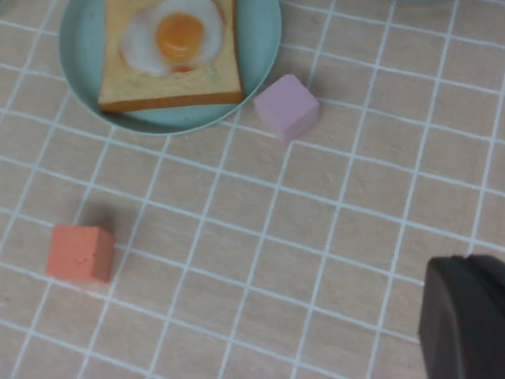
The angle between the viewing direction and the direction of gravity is 16°.
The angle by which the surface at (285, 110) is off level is 1°.
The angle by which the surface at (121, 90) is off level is 1°.
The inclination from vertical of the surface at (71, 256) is 88°.
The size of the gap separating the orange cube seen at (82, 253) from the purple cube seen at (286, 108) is 140 mm.
